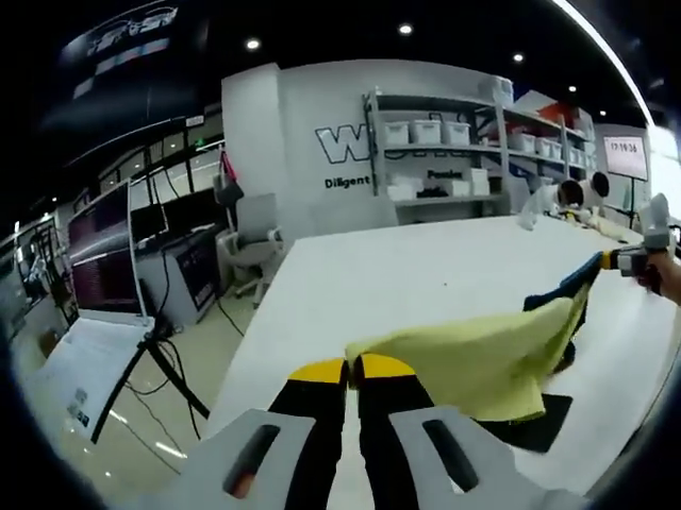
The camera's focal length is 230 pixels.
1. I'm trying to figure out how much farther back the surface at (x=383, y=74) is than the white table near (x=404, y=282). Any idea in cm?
The surface at (x=383, y=74) is farther by 154 cm.
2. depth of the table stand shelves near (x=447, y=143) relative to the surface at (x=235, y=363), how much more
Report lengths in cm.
157 cm.
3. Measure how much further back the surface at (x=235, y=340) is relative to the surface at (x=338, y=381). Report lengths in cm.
Something like 144 cm.
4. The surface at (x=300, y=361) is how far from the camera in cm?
Roughly 36 cm from the viewpoint.
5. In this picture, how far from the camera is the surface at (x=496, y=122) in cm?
Estimated at 229 cm.
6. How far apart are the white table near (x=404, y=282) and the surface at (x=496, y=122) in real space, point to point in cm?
Somewhere around 330 cm.
